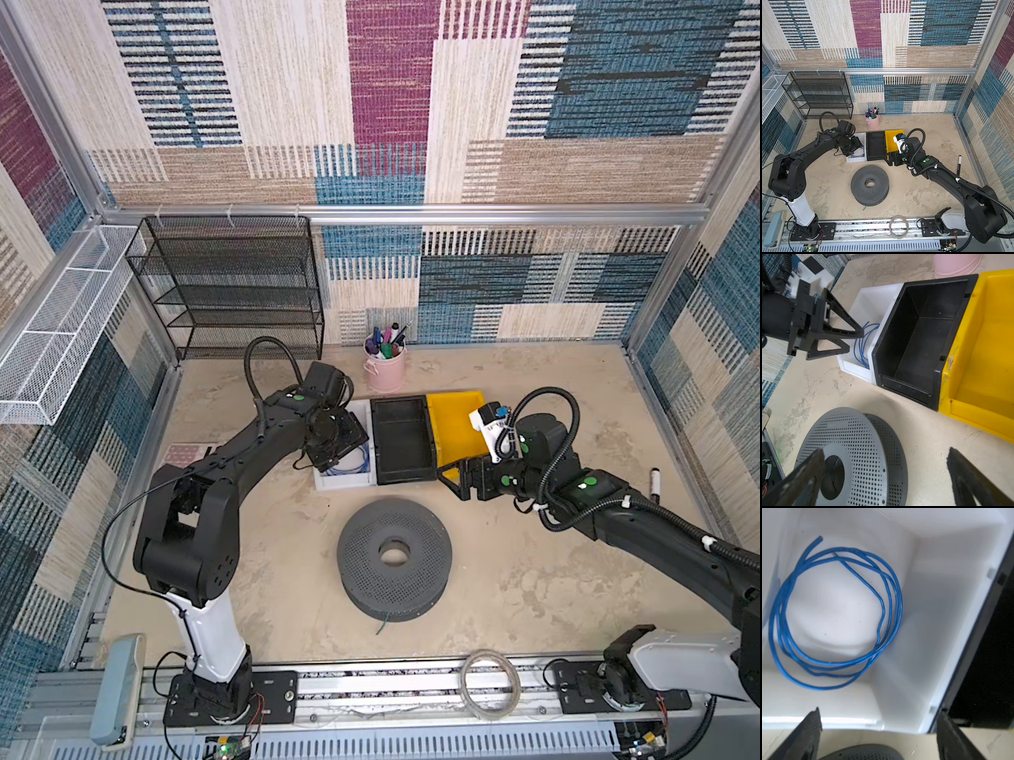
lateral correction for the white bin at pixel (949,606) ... right by 4.9 centimetres
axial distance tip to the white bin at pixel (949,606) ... 4.8 centimetres
